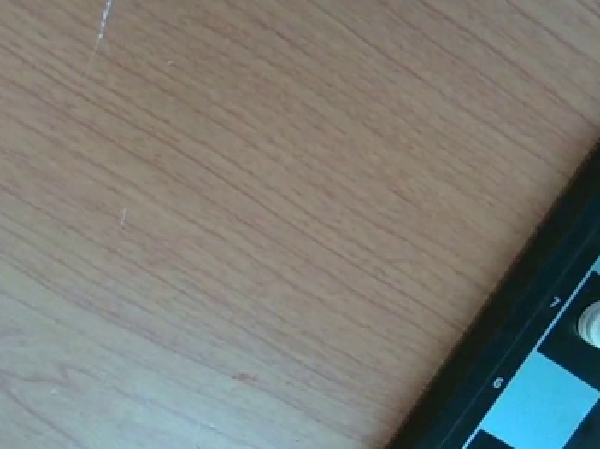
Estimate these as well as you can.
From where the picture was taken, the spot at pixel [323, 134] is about 8.4 inches away.
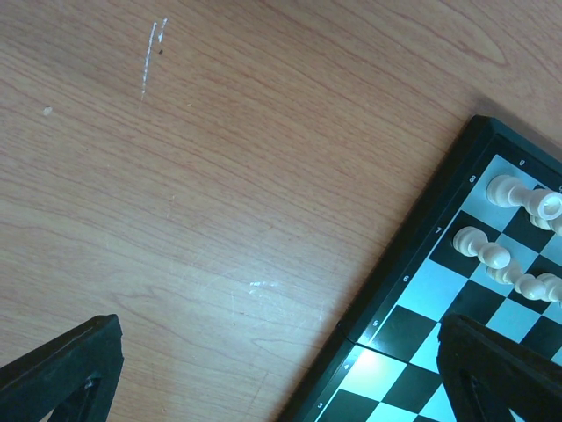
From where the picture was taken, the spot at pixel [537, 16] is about 6.7 inches away.
